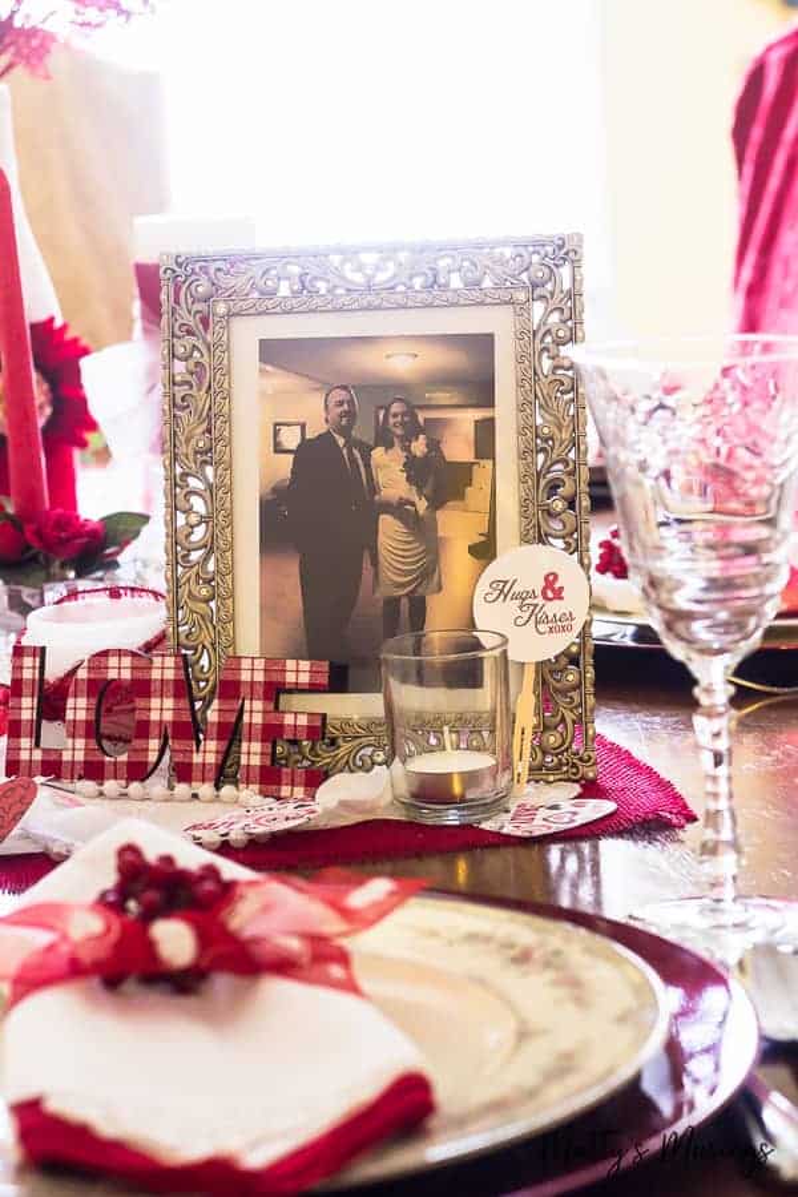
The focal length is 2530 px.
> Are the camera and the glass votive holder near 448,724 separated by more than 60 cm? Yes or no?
Yes.
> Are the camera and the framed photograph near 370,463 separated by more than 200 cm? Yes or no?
No.
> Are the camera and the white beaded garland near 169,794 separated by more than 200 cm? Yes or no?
No.
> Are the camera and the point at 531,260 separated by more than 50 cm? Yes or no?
Yes.
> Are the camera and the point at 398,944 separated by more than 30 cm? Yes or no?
Yes.
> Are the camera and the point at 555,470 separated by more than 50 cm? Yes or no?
Yes.
